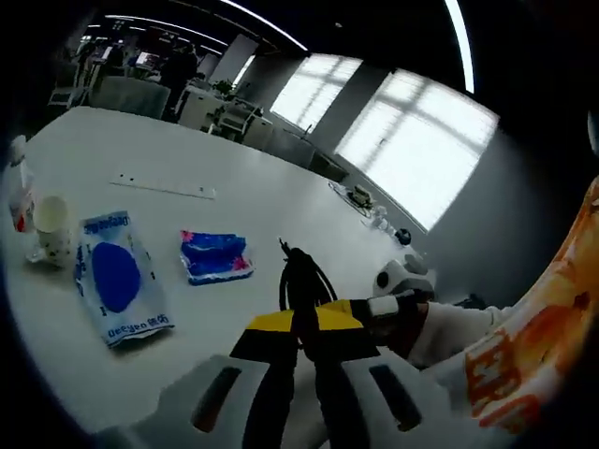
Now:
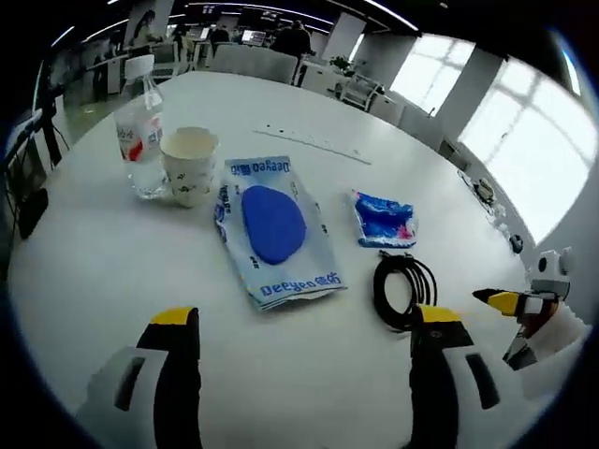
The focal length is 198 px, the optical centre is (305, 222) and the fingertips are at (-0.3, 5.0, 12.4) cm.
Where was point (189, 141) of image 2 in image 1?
[48, 215]
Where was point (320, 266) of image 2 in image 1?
[150, 309]
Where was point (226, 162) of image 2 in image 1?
[80, 223]
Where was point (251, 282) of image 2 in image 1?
[101, 327]
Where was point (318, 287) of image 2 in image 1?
[149, 327]
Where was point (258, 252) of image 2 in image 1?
[104, 302]
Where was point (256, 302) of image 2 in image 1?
[105, 342]
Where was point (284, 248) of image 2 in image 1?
[123, 297]
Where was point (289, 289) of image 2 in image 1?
[126, 331]
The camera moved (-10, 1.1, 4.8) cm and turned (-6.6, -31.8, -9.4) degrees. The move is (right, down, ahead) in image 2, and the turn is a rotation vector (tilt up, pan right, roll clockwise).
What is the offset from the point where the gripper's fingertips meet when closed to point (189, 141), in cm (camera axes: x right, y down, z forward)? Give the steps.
Match in image 1: (48, 215)
Lens distortion: too large to triangulate
Estimated depth ≈ 18.4 cm
Right of the camera ≈ -13.2 cm
Down from the camera ≈ -9.2 cm
From the fingertips = (right, down, depth) − fingertips = (-13.2, -9.2, 18.4) − (-0.3, 5.0, 12.4) = (-12.9, -14.2, 6.0) cm
Between the fingers? no
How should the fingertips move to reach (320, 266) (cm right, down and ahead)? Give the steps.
Match in image 1: (150, 309)
Lens distortion: too large to triangulate
Estimated depth ≈ 22.0 cm
Right of the camera = (x − centre x) × depth / focal length = (320 − 305) × 22.0 / 198 = 1.7 cm
Down from the camera = (y − centre y) × depth / focal length = (266 − 222) × 22.0 / 198 = 4.9 cm
From the fingertips = (right, down, depth) − fingertips = (1.7, 4.9, 22.0) − (-0.3, 5.0, 12.4) = (2.0, -0.1, 9.6) cm
Between the fingers? no
